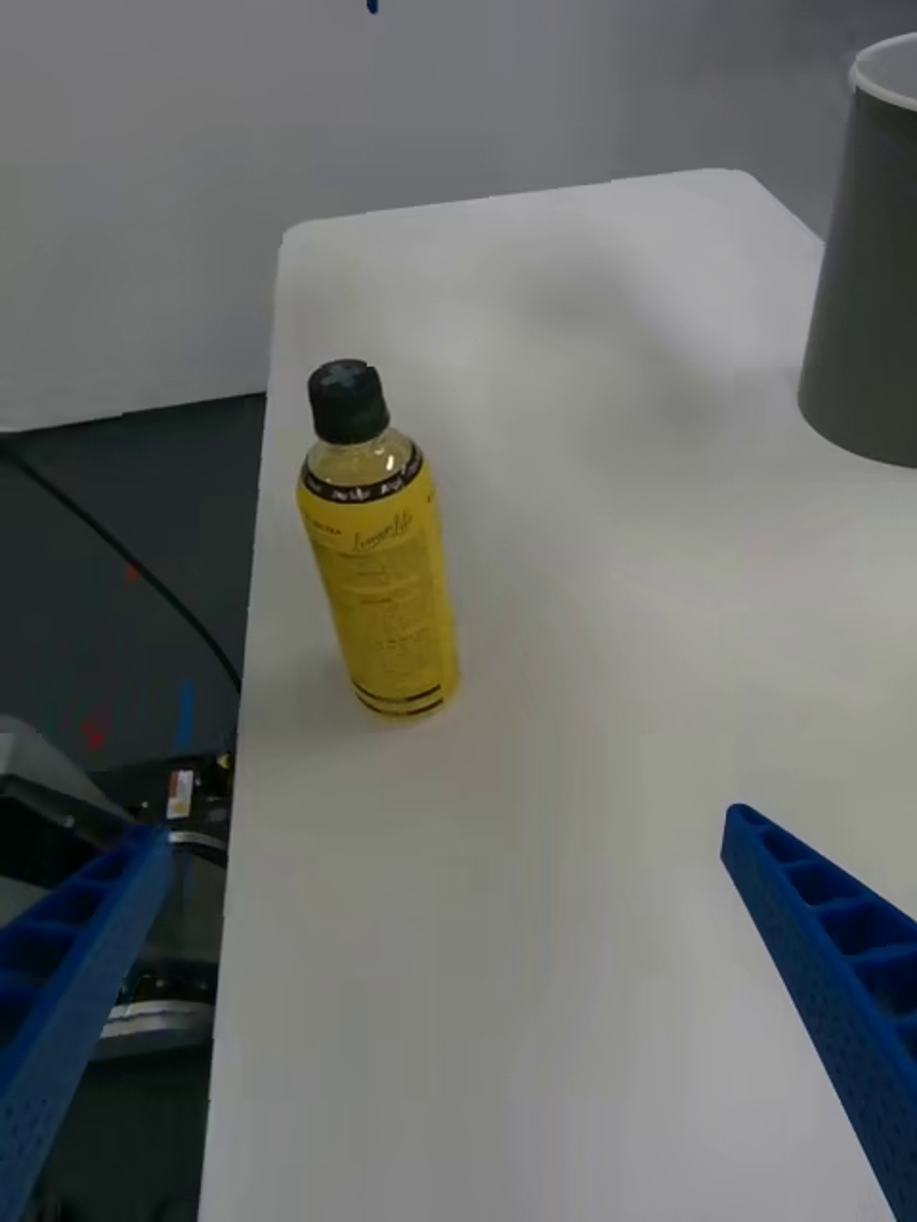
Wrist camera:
### Grasp planning: width of the bottle?
Options: 38 mm | 59 mm
59 mm

### please estimate depth for the bottle
Options: 153 mm | 320 mm
320 mm

